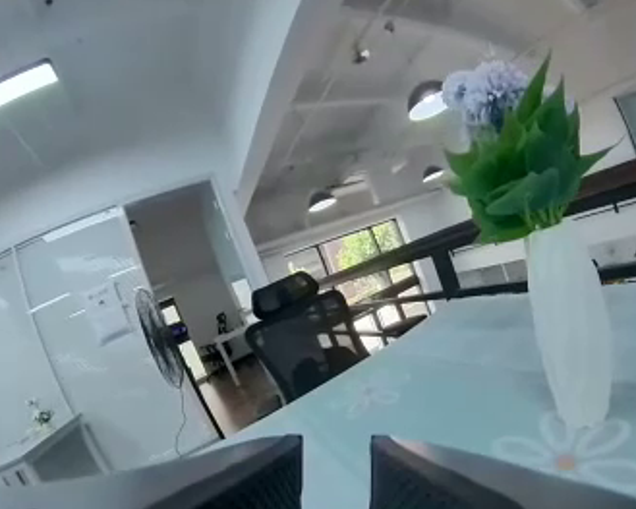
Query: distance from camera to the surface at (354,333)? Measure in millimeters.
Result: 1312 millimeters.
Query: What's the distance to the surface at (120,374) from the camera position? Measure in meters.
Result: 2.127 meters.
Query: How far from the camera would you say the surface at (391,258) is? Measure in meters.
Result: 1.257 meters.
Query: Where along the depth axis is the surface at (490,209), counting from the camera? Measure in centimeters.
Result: 21.2 centimeters.
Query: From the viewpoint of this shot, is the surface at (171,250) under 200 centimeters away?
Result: Nope.
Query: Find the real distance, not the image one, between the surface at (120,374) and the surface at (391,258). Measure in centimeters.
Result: 242.9 centimeters.
